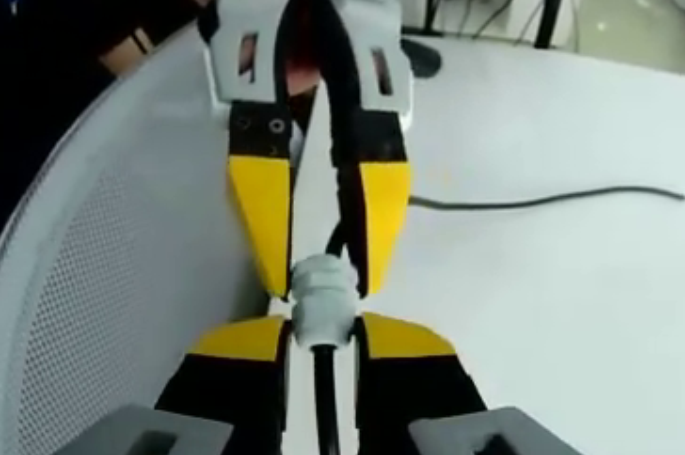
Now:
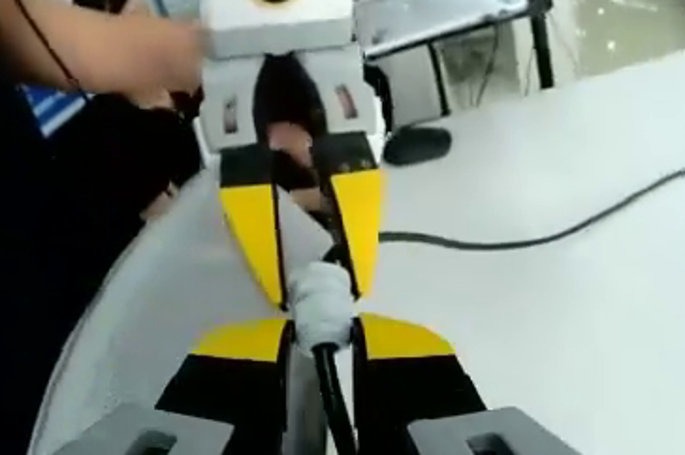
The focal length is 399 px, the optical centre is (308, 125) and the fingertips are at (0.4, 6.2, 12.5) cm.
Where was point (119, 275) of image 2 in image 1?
[79, 136]
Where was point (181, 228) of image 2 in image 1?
[151, 89]
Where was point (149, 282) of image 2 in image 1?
[110, 146]
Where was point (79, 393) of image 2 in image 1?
[25, 268]
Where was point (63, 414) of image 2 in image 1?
[6, 295]
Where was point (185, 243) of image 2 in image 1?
[153, 107]
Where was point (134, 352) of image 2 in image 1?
[87, 223]
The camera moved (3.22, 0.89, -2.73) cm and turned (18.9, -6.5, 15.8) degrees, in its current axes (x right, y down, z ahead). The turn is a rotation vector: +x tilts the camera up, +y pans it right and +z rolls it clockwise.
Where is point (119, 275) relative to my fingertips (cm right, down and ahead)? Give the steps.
Match in image 1: (79, 136)
Lens distortion: too large to triangulate
Estimated depth ≈ 25.3 cm
Right of the camera ≈ -13.8 cm
Down from the camera ≈ 11.0 cm
From the fingertips = (right, down, depth) - fingertips = (-13.8, 11.0, 25.3) - (0.4, 6.2, 12.5) = (-14.2, 4.8, 12.8) cm
Between the fingers? no
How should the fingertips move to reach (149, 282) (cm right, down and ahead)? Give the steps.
Match in image 1: (110, 146)
Lens distortion: too large to triangulate
Estimated depth ≈ 26.7 cm
Right of the camera ≈ -12.0 cm
Down from the camera ≈ 11.9 cm
From the fingertips = (right, down, depth) - fingertips = (-12.0, 11.9, 26.7) - (0.4, 6.2, 12.5) = (-12.4, 5.7, 14.2) cm
Between the fingers? no
